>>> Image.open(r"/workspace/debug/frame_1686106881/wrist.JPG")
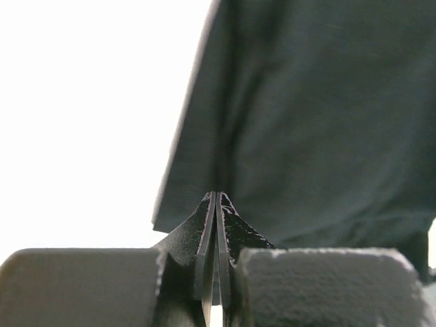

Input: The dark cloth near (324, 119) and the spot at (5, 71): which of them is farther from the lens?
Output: dark cloth near (324, 119)
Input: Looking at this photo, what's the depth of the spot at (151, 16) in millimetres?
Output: 134
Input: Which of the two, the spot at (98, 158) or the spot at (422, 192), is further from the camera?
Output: spot at (422, 192)
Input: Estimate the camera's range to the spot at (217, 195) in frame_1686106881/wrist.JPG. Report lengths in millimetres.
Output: 142
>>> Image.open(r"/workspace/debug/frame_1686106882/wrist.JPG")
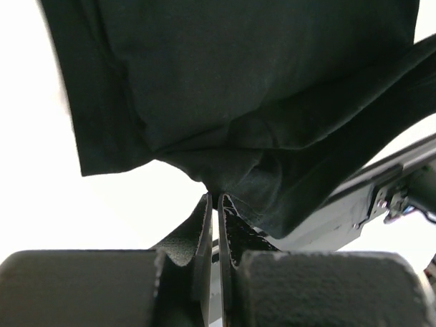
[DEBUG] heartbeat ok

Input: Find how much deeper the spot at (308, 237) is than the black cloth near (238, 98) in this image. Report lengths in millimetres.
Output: 221
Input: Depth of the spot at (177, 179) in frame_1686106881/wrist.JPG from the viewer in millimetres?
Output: 183
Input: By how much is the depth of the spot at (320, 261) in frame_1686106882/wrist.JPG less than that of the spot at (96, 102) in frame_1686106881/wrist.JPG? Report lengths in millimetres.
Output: 113
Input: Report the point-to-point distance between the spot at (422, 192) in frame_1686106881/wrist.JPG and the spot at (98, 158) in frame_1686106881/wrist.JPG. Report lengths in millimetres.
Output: 253
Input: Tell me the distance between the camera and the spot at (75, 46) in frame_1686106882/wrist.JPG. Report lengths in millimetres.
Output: 147
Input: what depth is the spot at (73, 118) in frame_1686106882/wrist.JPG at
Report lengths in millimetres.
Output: 165
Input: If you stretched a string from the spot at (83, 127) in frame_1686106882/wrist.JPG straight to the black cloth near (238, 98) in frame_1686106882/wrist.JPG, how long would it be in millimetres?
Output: 97
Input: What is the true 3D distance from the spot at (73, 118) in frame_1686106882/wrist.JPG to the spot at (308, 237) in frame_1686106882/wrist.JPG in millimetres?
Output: 347
